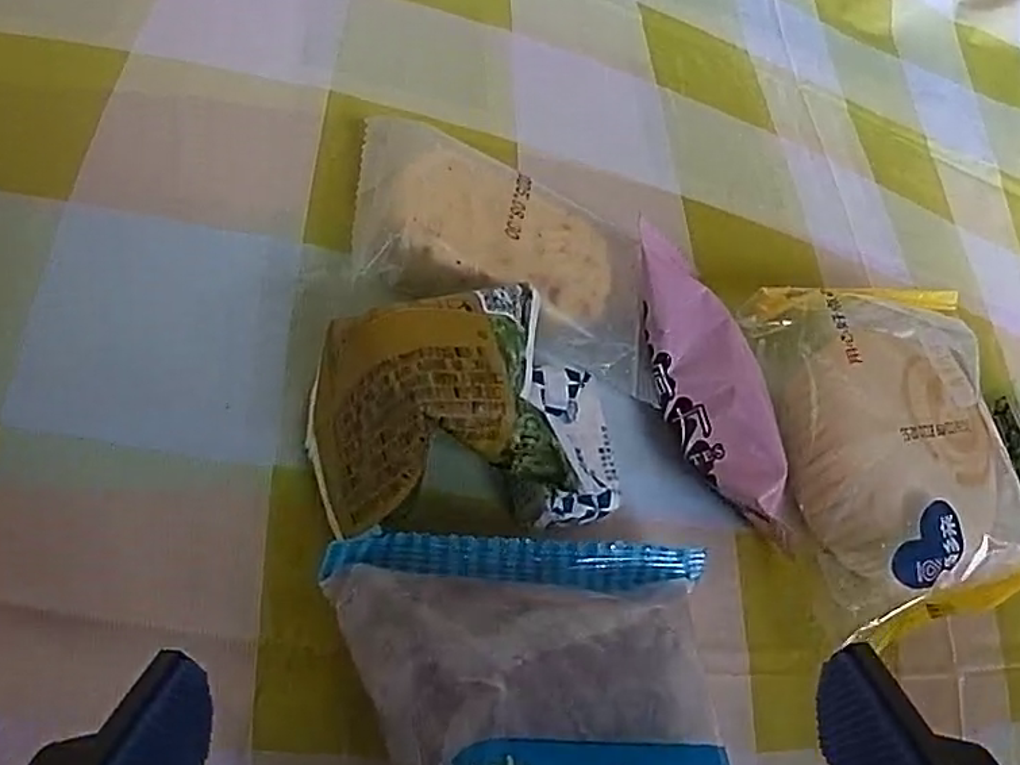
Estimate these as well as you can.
Input: In the camera's image, would moving the blue cartoon packet near 538,687 straight to the left head it toward the pink packet near 703,371?
Output: no
Input: Suppose the image were accidentally flipped horizontally. Would the blue cartoon packet near 538,687 then show up to the right or left of the pink packet near 703,371?
Output: right
Input: If this picture were rotated 90 degrees clockwise, which of the blue cartoon packet near 538,687 or the pink packet near 703,371 would be further left?
Output: the blue cartoon packet
